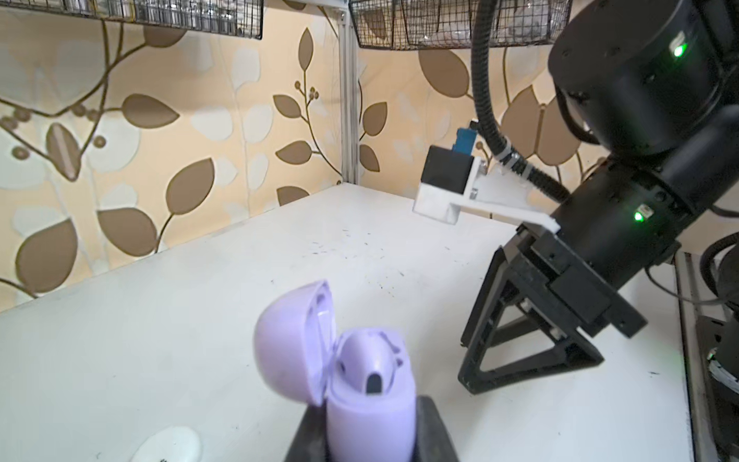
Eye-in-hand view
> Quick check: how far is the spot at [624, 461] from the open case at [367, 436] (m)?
0.321 metres.
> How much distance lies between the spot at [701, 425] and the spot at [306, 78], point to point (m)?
0.809 metres.
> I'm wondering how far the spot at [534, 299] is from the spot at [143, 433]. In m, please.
0.331 metres.
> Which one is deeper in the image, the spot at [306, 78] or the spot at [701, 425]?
The spot at [306, 78].
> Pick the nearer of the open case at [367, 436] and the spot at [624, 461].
The open case at [367, 436].
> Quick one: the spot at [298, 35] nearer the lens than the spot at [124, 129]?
Nope.
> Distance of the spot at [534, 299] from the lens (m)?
0.201 metres.
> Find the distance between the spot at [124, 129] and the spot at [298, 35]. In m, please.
0.393 metres.
